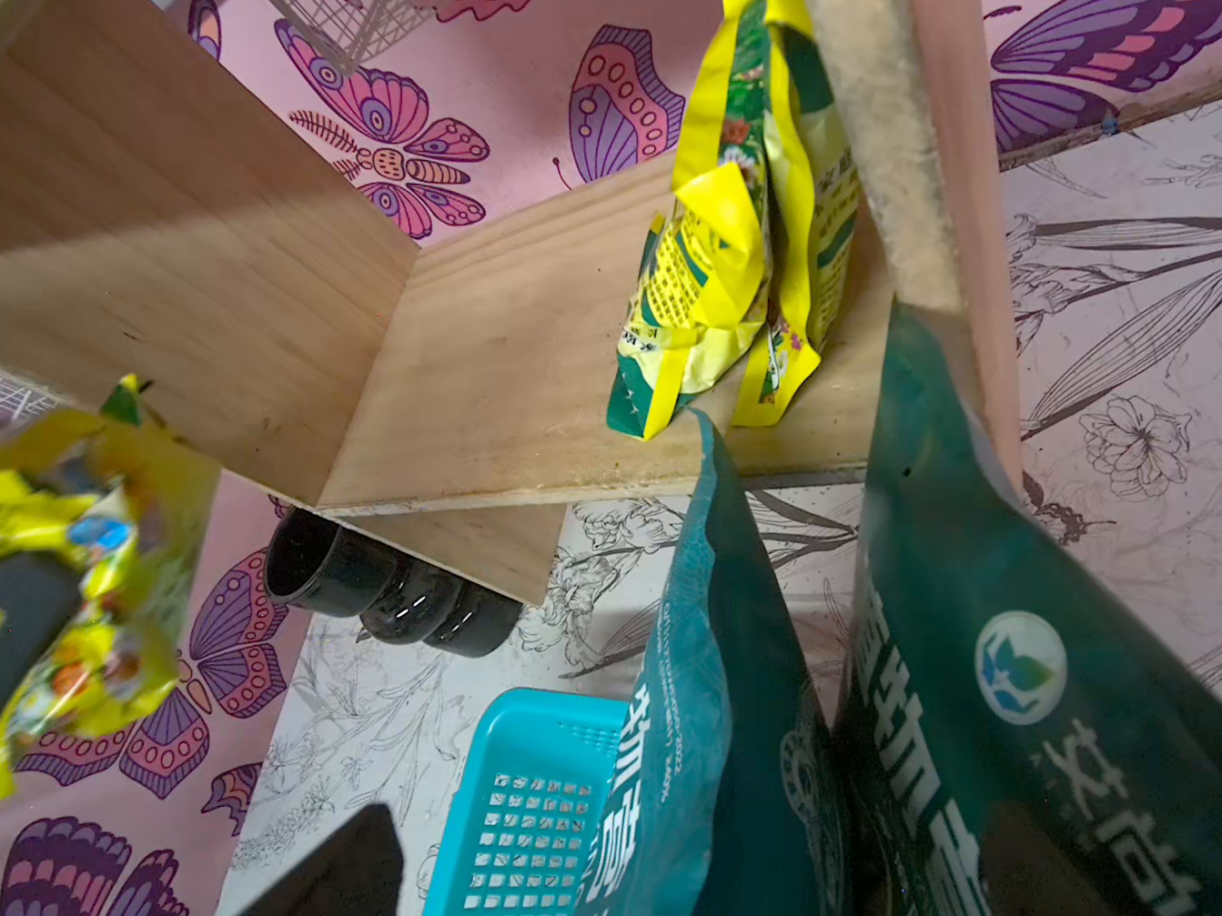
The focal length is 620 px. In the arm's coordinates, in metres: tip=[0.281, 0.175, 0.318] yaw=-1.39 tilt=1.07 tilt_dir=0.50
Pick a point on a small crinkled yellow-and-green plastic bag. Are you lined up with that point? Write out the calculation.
Small crinkled yellow-and-green plastic bag: pixel (126, 660)
Spot straight below the gripper: (831, 852)
Offset right in the picture ≈ -0.160 m
Offset up in the picture ≈ 0.039 m
Picture right, in the arm's axes = (cos(yaw), sin(yaw)) = (cos(-1.39), sin(-1.39)) = (0.180, -0.984)
Picture up, in the arm's axes = (-sin(yaw), cos(yaw)) = (0.984, 0.180)
Move = offset right * picture right + offset up * picture up = -0.160 * (0.180, -0.984) + 0.039 * (0.984, 0.180) = (0.010, 0.164) m
Goal = tip + move = (0.281, 0.175) + (0.010, 0.164) = (0.291, 0.339) m
Length of the move = sqrt(0.010^2 + 0.164^2) = 0.164 m
Lined up (within 0.02 m)? 0.164 >= 0.02, so no
